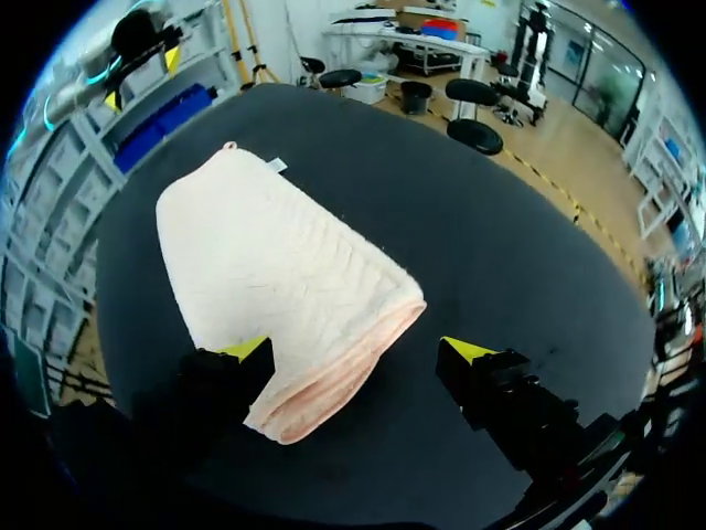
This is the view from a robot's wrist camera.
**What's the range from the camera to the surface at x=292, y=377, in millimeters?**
148 mm

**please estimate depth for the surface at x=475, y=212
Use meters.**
0.241 m

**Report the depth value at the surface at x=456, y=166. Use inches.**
11.1 in

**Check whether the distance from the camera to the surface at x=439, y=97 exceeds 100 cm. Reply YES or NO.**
YES

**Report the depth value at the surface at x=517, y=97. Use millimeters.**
1359 mm

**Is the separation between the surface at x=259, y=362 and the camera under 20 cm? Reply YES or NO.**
YES

